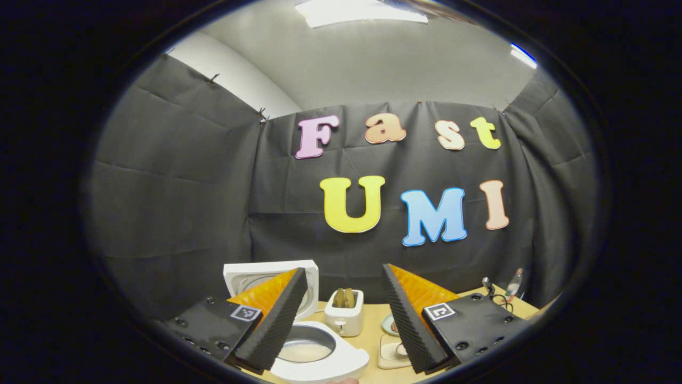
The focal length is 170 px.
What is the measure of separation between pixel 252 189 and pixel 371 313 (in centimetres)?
110.3

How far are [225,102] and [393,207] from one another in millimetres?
1318

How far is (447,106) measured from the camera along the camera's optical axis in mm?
846

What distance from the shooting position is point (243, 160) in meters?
0.997

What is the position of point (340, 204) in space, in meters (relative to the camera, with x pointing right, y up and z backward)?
(-0.004, -0.060, -0.892)

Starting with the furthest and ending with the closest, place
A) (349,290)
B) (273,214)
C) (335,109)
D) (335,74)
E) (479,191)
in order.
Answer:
(335,74), (335,109), (273,214), (479,191), (349,290)

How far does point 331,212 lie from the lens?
893 mm

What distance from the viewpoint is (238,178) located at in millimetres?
945

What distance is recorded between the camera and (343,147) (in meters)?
1.001

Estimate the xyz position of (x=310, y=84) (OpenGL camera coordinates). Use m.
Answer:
(-0.500, 2.036, -2.218)

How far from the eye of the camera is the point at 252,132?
42.95 inches

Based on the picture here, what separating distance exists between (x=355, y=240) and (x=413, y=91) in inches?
106.20

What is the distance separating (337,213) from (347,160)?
35.4cm

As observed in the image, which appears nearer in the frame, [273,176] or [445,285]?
[445,285]

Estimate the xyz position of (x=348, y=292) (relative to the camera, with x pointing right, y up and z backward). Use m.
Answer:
(0.027, -0.439, -0.568)

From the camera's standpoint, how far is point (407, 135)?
0.895 m

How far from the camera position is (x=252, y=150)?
108.6cm

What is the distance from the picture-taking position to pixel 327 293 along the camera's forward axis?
0.826 m

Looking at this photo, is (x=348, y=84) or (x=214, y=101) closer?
(x=214, y=101)

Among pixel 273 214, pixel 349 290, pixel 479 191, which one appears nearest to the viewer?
pixel 349 290

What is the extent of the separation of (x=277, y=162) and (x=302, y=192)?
0.318 metres

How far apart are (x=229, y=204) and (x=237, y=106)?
0.801 meters

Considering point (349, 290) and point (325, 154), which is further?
point (325, 154)
